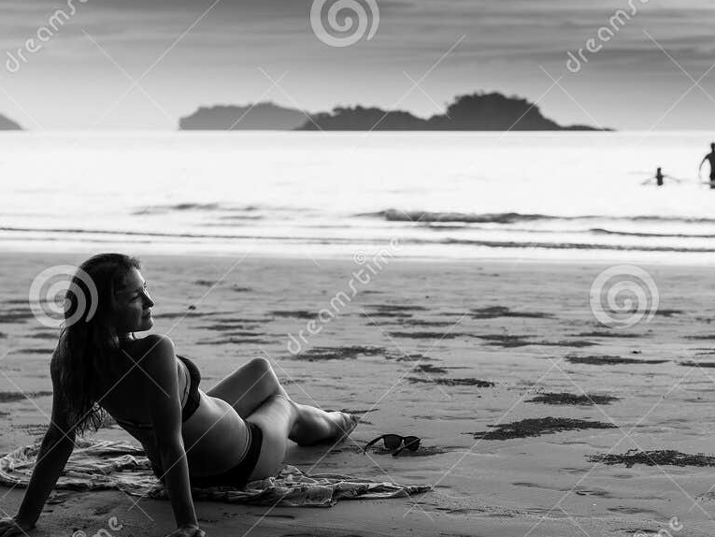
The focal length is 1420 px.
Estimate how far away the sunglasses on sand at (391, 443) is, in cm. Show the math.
Opposite edges: (366, 442), (421, 447)
Actual span ≈ 31.0 cm
Apparent span = √((421 - 366)² + (447 - 442)²) = 55 px
Distance from the camera = focal length × actual span / apparent span = 1420 × 31.0 / 55 = 800.4 cm
